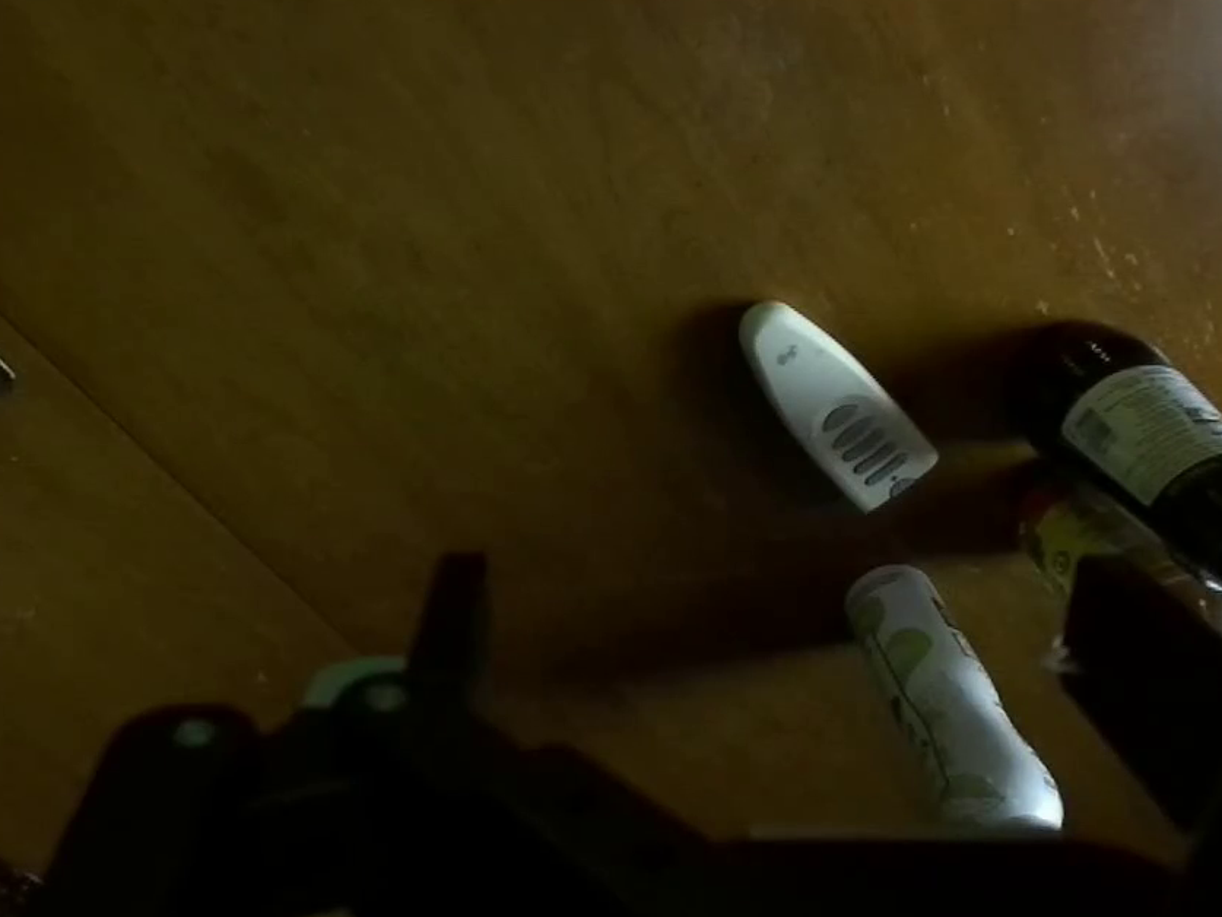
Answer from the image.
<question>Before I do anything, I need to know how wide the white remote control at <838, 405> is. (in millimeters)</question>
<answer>roughly 48 mm</answer>
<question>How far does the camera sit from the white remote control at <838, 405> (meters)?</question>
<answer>roughly 0.54 m</answer>
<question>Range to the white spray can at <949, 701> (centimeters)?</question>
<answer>roughly 52 cm</answer>
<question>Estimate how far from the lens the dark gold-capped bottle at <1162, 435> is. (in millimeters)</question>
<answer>roughly 455 mm</answer>
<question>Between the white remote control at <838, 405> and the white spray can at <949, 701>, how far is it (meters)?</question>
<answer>roughly 0.16 m</answer>
